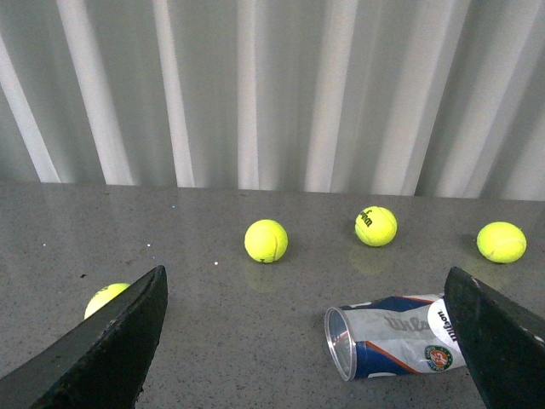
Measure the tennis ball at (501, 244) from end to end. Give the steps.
Physical span ≈ 6.6 cm
Edges: (501, 221), (501, 262)
Span in pixels = 262 − 221 = 41 px
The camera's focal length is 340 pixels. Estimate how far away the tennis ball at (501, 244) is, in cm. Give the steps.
Depth = focal length × physical span ÷ span in pixels = 340 × 6.6 ÷ 41 = 54.7 cm
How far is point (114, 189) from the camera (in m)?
0.725
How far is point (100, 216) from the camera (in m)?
0.633
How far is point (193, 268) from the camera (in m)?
0.517
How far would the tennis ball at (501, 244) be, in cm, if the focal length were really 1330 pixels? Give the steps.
Depth = focal length × physical span ÷ span in pixels = 1330 × 6.6 ÷ 41 = 214.1 cm
